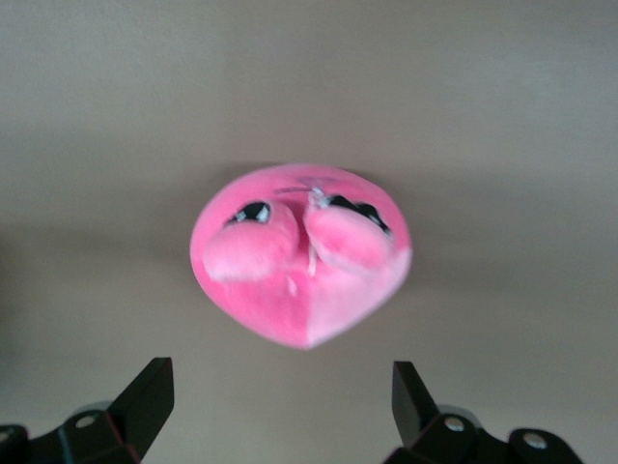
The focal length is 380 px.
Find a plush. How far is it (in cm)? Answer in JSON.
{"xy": [321, 271], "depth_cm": 24.5}
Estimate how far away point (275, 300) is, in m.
0.263
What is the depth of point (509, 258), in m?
0.399
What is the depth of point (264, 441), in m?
0.480
